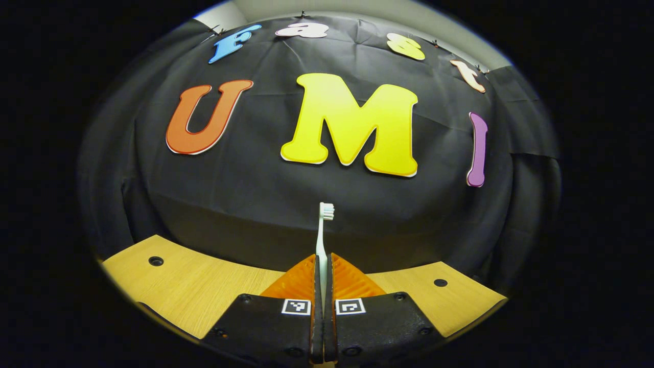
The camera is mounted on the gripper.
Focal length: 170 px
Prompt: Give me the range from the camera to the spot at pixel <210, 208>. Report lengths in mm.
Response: 315 mm, roughly.

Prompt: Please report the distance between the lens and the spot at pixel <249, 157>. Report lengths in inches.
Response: 12.7 in.

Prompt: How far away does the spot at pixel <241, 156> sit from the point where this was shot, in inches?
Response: I'd estimate 12.6 in.

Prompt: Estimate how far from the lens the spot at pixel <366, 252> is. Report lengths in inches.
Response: It's 15.1 in away.

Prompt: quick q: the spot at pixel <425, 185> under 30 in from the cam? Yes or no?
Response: Yes

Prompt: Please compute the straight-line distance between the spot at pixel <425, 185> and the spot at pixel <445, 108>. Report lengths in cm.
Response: Around 32.1 cm.

